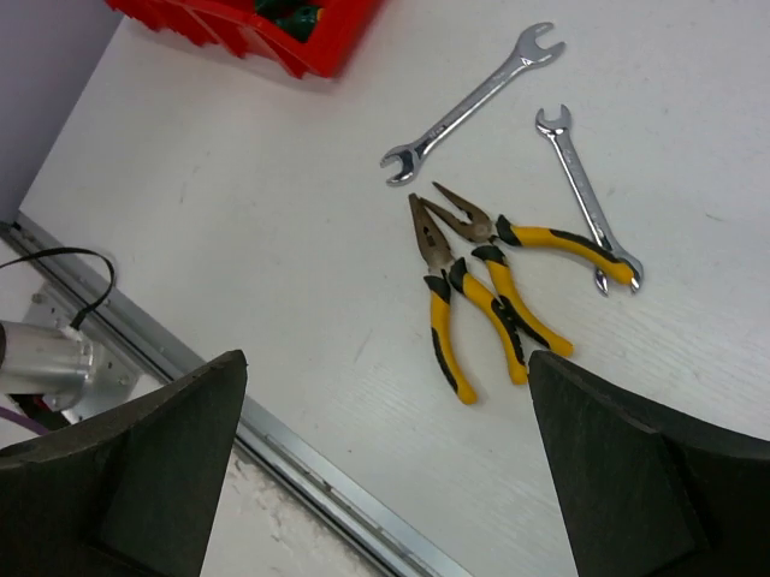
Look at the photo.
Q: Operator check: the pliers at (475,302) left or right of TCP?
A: Right
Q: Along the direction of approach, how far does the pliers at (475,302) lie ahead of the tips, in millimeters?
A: 129 millimeters
